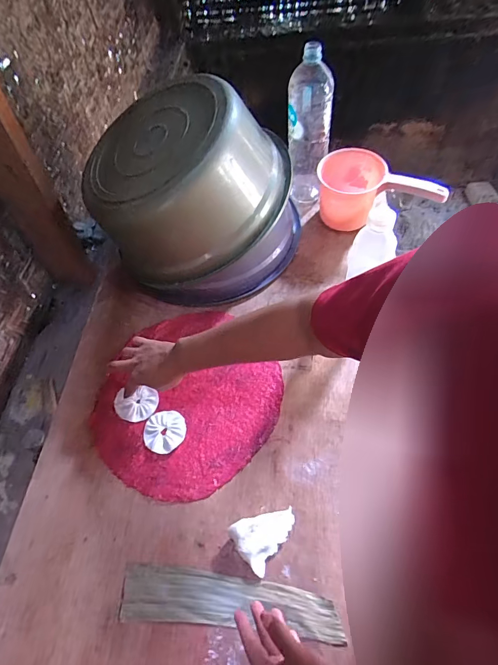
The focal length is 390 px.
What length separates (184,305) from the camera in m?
0.814

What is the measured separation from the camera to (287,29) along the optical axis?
167.3cm

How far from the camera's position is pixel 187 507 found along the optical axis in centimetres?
60.1

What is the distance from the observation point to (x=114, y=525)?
0.593 meters

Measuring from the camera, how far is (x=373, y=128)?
1961 mm

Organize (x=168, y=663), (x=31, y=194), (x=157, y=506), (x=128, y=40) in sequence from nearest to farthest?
(x=168, y=663) → (x=157, y=506) → (x=31, y=194) → (x=128, y=40)

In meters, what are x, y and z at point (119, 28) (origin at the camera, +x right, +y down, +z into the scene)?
(-0.413, -0.966, 1.228)

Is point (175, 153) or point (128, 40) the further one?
point (128, 40)

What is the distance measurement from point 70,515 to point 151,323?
0.372 meters

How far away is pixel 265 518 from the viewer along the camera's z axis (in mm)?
573

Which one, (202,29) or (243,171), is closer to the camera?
(243,171)

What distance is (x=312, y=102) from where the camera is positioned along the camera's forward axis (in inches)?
29.66

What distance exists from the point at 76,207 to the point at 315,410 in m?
0.831

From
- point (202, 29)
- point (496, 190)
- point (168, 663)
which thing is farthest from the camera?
point (496, 190)

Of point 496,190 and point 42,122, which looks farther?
point 496,190

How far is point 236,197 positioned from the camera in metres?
0.708

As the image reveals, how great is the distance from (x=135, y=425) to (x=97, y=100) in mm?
979

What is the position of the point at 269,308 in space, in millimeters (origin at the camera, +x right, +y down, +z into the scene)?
(27, -31, 505)

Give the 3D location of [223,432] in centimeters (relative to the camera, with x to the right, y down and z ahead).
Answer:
(-4.3, 17.2, 66.5)

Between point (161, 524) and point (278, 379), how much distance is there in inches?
12.01

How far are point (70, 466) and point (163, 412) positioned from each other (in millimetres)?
172

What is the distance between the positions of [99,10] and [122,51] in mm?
179

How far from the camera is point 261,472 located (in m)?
0.624
